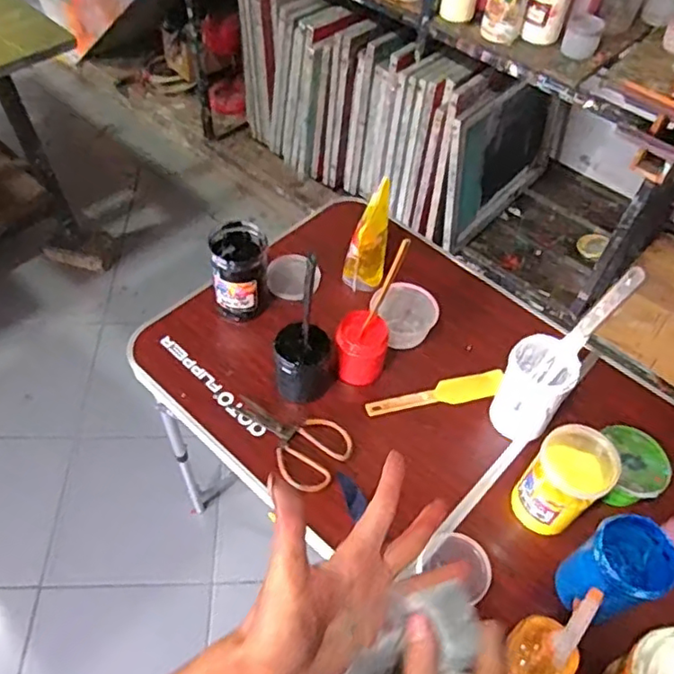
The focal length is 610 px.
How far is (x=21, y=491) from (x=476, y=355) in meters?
1.229

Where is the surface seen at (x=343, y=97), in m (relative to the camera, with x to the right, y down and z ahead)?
(0.022, -0.747, 1.939)

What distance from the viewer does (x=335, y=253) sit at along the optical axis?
3.762ft

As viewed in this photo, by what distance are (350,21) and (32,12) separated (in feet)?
2.973

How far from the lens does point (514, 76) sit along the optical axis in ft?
5.198

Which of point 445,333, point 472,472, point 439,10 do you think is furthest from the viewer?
point 439,10

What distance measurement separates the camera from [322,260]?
3.753ft

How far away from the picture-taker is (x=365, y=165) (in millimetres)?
2076

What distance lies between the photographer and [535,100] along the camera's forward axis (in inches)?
78.91

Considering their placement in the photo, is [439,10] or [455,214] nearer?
[439,10]

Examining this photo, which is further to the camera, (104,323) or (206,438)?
(104,323)

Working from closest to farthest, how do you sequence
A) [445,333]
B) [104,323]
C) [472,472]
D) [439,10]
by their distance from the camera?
1. [472,472]
2. [445,333]
3. [439,10]
4. [104,323]

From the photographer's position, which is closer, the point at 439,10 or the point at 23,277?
the point at 439,10

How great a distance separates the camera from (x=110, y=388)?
1.754 m

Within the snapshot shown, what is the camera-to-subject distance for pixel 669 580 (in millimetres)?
686

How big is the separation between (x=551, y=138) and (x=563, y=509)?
70.97 inches

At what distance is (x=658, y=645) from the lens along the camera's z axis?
0.659 metres

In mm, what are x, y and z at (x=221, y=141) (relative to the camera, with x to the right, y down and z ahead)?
(-436, -735, 2334)

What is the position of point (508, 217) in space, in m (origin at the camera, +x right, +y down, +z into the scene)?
(0.604, -0.418, 2.157)

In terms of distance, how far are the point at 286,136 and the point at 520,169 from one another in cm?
84.3

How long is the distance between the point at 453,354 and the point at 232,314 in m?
0.391

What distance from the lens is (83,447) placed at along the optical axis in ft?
5.321

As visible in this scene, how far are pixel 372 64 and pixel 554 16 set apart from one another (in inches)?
20.44
